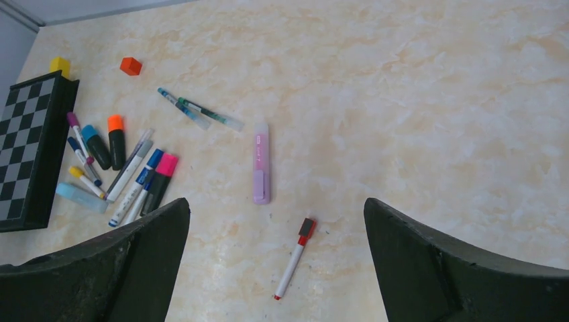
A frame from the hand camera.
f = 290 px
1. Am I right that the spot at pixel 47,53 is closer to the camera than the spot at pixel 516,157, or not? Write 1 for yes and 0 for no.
0
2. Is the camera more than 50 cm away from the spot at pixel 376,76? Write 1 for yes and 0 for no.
0
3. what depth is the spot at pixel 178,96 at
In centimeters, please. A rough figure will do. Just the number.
51
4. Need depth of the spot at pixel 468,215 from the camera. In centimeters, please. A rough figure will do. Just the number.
32
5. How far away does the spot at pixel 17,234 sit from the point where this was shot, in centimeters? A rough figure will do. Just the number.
54
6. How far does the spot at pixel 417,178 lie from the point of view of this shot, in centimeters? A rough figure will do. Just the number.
35
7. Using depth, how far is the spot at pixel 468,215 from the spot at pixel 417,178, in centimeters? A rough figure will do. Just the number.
7
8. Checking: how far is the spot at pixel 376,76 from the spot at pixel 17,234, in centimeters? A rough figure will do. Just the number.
70
